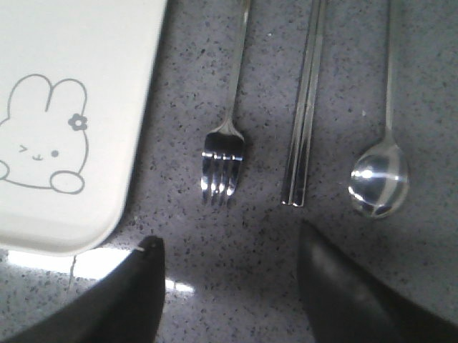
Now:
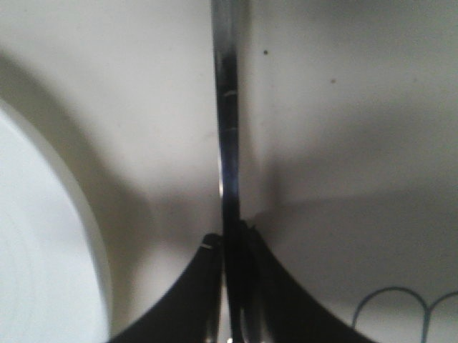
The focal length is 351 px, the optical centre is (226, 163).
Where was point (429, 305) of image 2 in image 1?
[51, 84]
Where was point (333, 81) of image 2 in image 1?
out of view
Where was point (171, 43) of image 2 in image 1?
out of view
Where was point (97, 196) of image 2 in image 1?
out of view
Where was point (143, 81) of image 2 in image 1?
out of view
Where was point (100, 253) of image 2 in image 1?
out of view
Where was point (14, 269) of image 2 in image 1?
out of view
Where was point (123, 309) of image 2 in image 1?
out of view
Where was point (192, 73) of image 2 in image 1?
out of view
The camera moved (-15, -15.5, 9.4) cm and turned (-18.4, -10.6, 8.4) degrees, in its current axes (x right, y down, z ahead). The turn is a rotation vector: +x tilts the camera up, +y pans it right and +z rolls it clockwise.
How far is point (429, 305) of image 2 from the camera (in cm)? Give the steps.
Same point in image 1: (51, 84)
Lens distortion: small
With the camera's turn undone = (51, 84) rotated by (18.4, 10.6, -8.4) degrees = (93, -12)
Disparity in x = 93 - 429 = -336 px
Pixels from centre = 93 - 226 = -133 px
Depth = (focal length · move right - pixels from centre · move ahead) / disparity = (351 · (-15) - (-133) · 9.4) / (-336) = (-5265 - (-1250.2)) / (-336) = -4014.8 / (-336) = 11.9 cm
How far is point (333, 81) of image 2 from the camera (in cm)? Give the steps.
Same point in image 1: out of view, so can't triangulate
Estimated depth ≈ 11.2 cm
